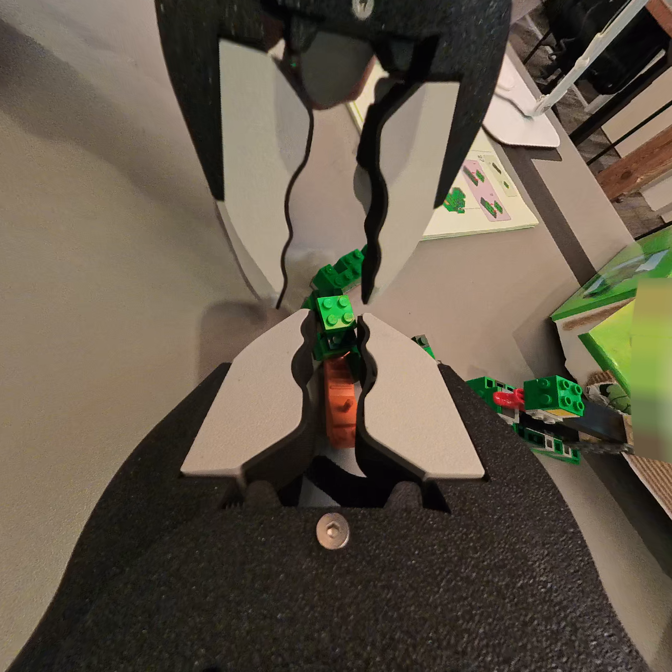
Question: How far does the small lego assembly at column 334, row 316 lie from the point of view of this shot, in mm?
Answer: I'd estimate 129 mm.

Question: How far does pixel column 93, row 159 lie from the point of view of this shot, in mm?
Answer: I'd estimate 148 mm.

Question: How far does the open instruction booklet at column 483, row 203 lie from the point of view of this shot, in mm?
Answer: I'd estimate 272 mm.

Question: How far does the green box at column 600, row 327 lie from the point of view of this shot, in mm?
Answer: I'd estimate 173 mm.

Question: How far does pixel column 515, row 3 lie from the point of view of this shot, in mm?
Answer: I'd estimate 1736 mm.

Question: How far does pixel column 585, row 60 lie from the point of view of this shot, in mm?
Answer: I'd estimate 307 mm.

